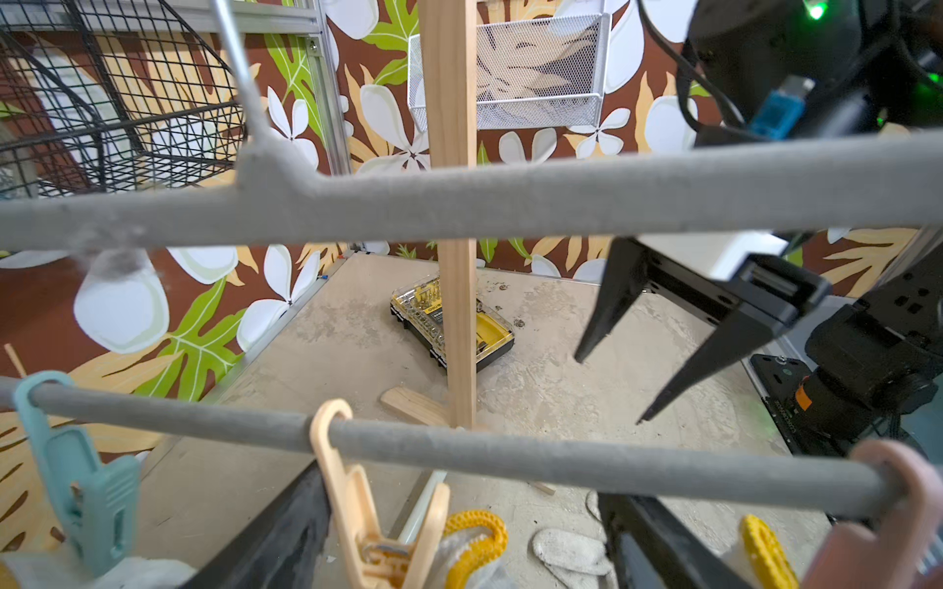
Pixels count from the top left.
Operator: I need to center on the peach clip at (352, 500). Shift left or right?
Robot: Left, no doubt.
